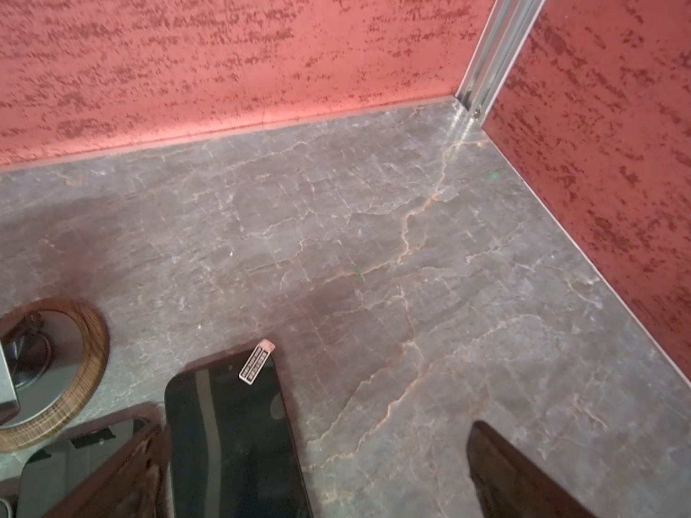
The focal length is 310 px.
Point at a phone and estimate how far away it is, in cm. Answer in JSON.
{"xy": [241, 505], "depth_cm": 17.1}
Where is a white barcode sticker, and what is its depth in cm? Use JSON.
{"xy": [266, 347], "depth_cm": 21.0}
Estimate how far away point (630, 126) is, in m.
0.27
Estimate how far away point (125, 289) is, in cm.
24.2
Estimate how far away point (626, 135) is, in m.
0.27
